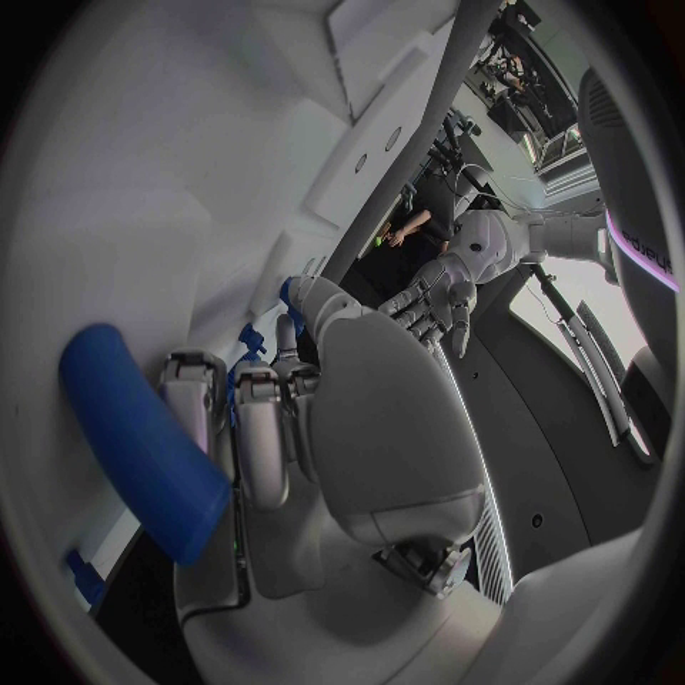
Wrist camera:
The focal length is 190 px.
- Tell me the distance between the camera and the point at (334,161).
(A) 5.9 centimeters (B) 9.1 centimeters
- B
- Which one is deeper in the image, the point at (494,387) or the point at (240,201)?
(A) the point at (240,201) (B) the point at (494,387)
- B
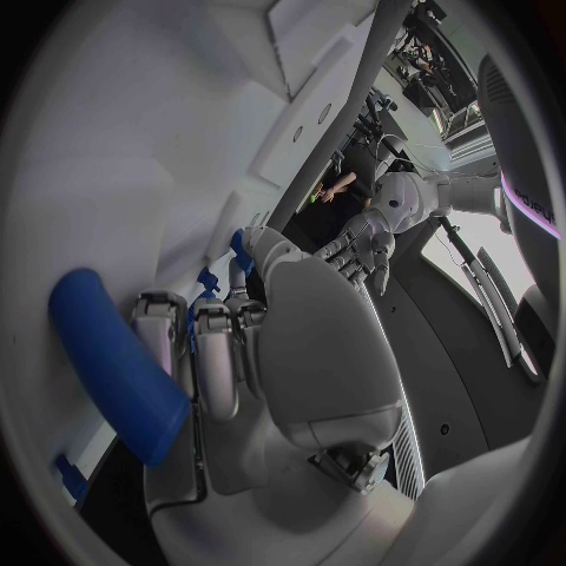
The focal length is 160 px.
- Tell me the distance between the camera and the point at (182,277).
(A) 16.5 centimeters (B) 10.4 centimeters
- B
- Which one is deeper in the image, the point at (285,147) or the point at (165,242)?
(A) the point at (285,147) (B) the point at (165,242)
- A
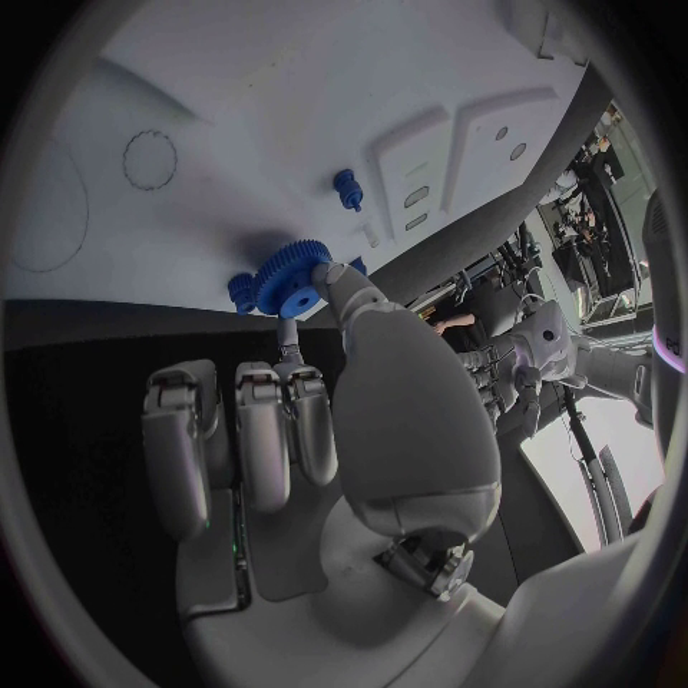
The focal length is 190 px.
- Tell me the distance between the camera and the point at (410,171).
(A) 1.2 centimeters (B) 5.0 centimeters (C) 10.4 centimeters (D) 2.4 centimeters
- C
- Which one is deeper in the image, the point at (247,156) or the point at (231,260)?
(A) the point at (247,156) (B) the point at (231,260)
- B
